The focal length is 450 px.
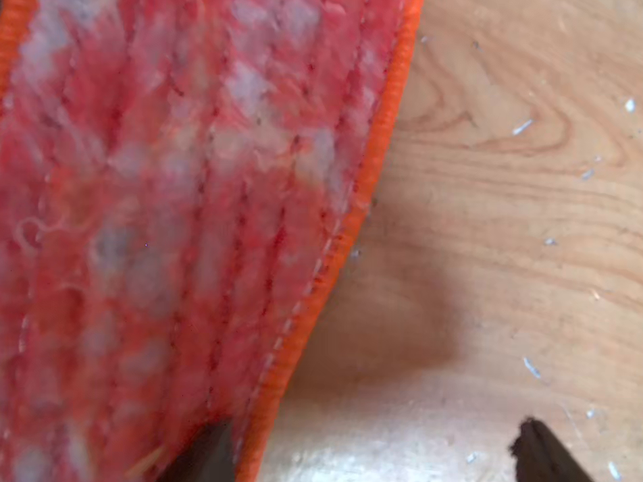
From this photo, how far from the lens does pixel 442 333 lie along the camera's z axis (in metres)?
0.11

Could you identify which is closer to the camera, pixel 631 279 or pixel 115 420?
pixel 115 420

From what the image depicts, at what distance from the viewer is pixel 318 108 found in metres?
0.10

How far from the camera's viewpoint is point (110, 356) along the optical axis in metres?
0.10

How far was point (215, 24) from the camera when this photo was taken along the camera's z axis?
9.1 centimetres

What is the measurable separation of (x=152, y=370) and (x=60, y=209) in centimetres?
3.4

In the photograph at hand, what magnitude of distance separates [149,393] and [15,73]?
0.203ft

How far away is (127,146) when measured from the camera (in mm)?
92

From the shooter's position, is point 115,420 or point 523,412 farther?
point 523,412

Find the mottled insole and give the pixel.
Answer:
(190, 109)

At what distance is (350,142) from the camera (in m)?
0.10

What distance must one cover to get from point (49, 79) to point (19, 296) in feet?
0.12

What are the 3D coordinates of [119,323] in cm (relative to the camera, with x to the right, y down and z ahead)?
(-3.8, 1.4, 9.5)

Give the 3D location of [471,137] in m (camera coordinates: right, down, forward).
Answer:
(0.036, -0.024, 0.104)

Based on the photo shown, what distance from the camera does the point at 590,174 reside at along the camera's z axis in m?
0.11

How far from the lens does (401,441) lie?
0.370ft

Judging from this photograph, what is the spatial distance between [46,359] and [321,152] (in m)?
0.06
